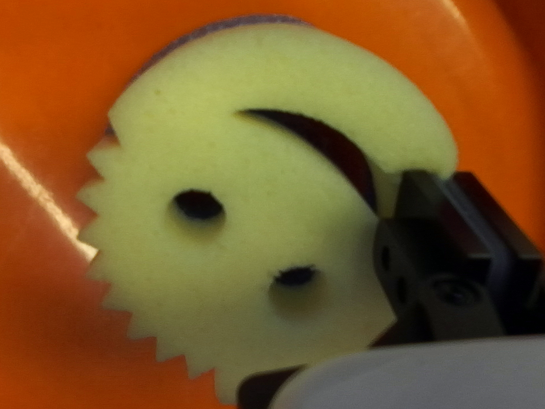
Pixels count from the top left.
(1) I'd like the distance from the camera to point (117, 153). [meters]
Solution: The camera is 0.153 meters from point (117, 153).
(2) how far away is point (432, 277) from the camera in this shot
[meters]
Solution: About 0.120 meters.
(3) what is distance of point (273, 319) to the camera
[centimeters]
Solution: About 17.6 centimeters from the camera.
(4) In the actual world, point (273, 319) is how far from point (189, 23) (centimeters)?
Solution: Approximately 9.0 centimeters.
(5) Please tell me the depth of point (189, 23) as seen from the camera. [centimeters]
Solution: 17.7 centimeters.
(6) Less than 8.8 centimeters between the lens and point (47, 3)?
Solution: Nope.
